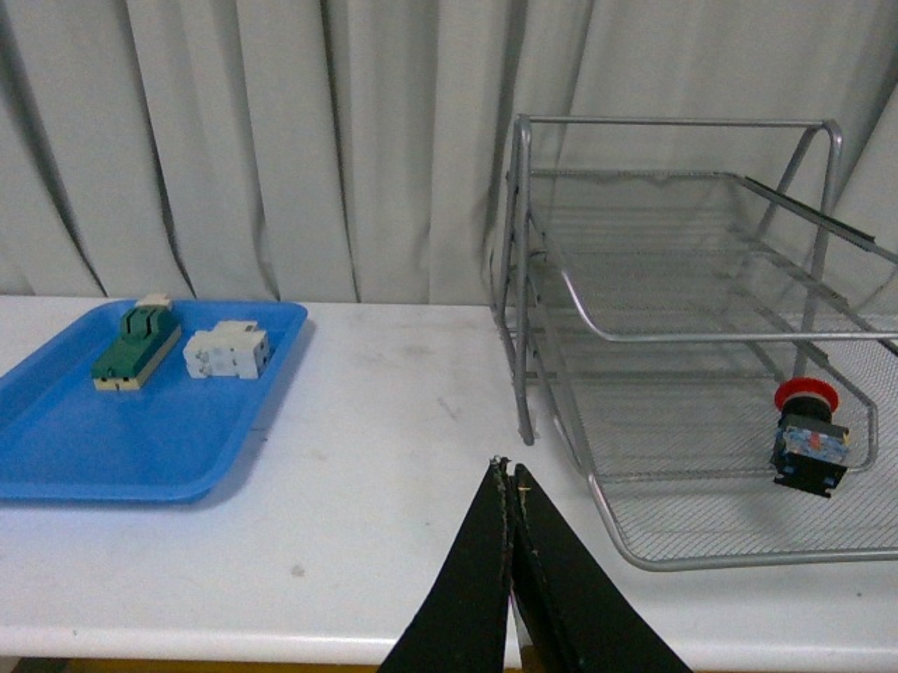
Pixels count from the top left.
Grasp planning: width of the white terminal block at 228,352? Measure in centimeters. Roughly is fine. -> 8 cm
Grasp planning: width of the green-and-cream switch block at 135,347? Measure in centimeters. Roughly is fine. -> 5 cm
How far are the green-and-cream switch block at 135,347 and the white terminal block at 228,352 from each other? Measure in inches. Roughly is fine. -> 4 in
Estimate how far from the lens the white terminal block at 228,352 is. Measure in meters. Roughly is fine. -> 0.56 m
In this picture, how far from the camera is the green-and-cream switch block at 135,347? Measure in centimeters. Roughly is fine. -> 57 cm
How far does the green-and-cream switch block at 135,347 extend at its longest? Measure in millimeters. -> 116 mm
